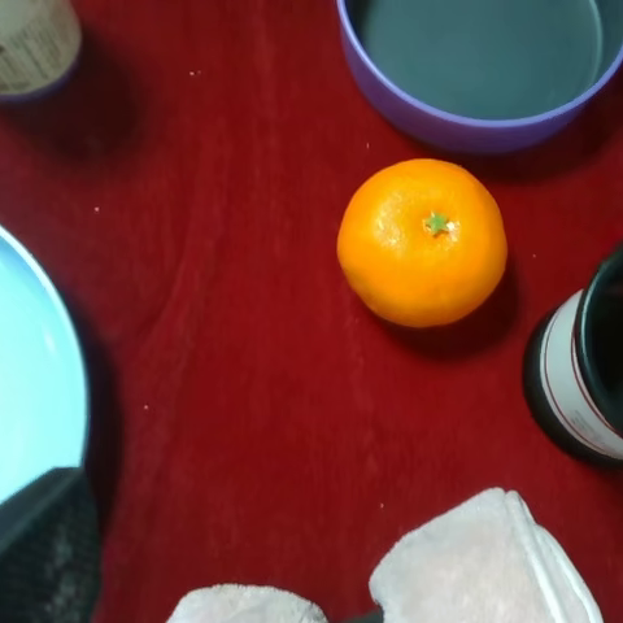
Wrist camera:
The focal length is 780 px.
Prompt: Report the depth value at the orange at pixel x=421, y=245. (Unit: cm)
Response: Approx. 32.6 centimeters.

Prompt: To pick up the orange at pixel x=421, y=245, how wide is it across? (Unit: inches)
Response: Approx. 2.9 inches.

